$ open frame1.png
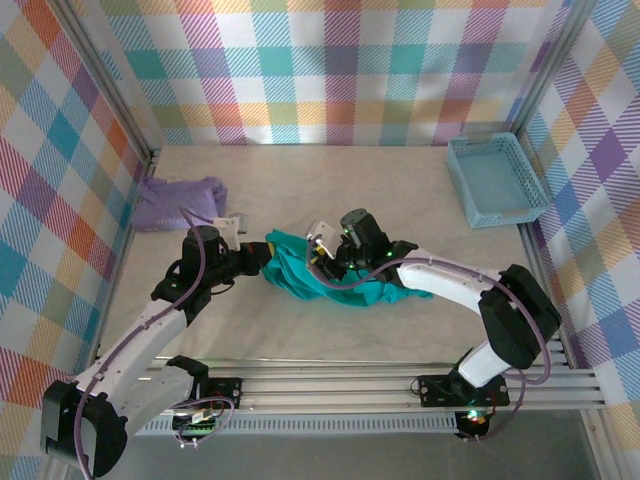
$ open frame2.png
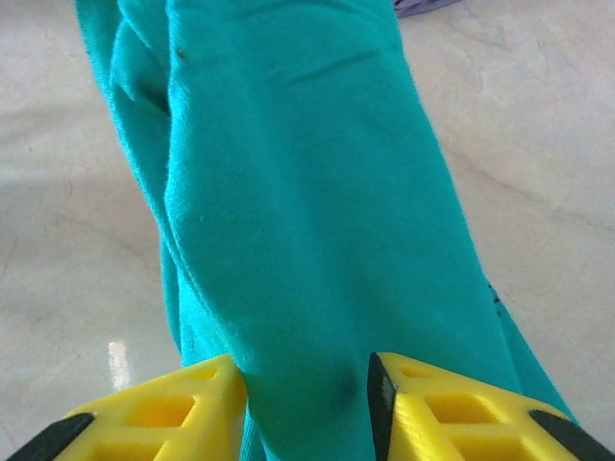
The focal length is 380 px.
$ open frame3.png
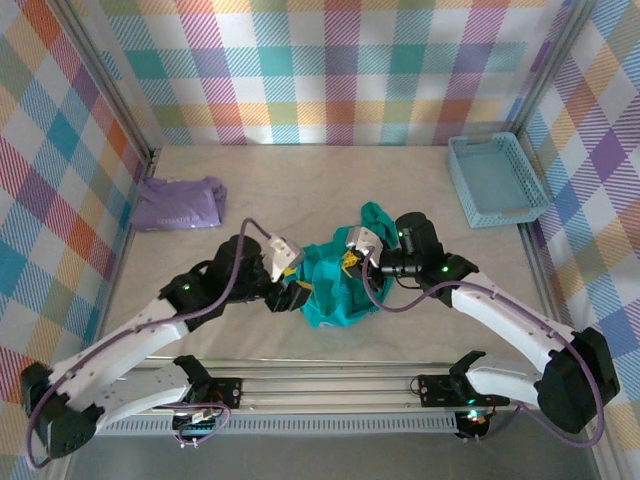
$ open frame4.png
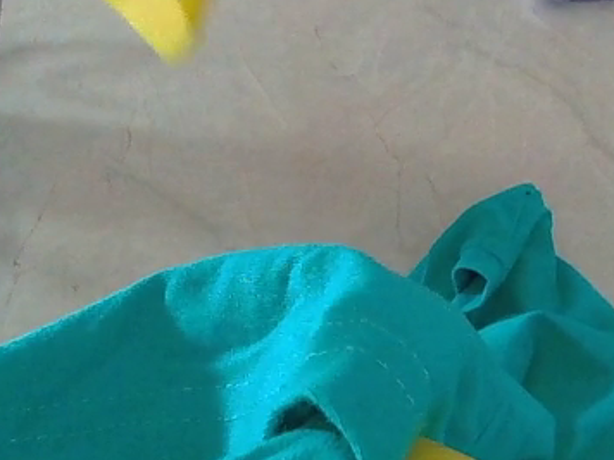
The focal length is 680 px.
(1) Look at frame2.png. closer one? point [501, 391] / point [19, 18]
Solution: Of point [501, 391] and point [19, 18], nearest the camera position is point [501, 391].
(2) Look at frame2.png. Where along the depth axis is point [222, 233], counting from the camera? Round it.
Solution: The image puts point [222, 233] at a depth of 0.08 metres.
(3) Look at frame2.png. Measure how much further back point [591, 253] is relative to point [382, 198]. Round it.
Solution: Point [591, 253] is more remote from the camera than point [382, 198] by 0.14 metres.
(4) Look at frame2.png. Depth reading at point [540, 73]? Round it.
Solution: The range from the camera to point [540, 73] is 0.31 metres.
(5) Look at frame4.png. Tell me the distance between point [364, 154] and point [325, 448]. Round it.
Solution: The actual distance between point [364, 154] and point [325, 448] is close to 0.33 metres.
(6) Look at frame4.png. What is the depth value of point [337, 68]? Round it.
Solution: The distance between the lens and point [337, 68] is 0.44 metres.
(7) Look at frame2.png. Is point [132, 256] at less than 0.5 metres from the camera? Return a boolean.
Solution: true
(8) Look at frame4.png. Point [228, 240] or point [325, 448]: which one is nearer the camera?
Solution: In the comparison between point [228, 240] and point [325, 448], the closer to the camera is point [325, 448].
